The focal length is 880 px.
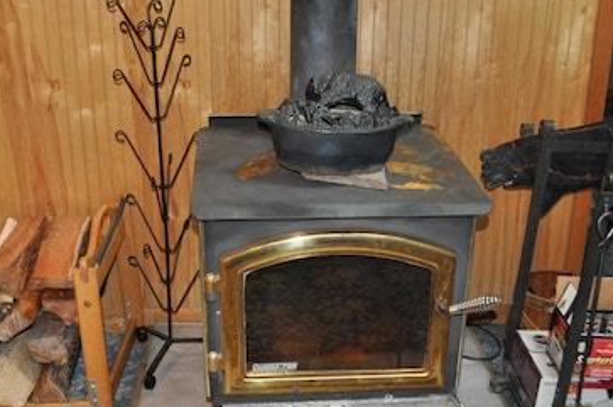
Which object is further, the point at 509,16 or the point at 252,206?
the point at 509,16

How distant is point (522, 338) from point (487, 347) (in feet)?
1.05

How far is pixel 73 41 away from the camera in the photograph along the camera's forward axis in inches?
100

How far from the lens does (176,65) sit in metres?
2.58

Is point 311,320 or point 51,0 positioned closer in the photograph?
point 311,320

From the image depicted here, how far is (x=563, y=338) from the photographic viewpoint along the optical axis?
2375mm

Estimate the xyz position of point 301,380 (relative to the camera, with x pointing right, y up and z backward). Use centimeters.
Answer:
(-1, -43, -211)

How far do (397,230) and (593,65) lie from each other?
1.04 meters

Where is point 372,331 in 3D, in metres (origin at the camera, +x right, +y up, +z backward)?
(0.16, -0.31, -2.11)

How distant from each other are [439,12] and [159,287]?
1.25 m

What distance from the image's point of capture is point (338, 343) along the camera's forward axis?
2.11 meters

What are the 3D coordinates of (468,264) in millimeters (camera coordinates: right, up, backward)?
(374, -141, -2035)

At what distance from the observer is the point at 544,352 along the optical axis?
8.12ft

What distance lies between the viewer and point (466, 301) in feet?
6.75

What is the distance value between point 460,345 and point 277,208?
0.58 m

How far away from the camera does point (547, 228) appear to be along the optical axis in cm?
289

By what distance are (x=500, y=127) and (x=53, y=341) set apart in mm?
1476

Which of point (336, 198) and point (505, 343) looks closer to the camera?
point (336, 198)

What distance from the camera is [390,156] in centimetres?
219

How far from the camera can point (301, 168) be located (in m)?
2.05

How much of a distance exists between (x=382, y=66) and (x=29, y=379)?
1362 millimetres
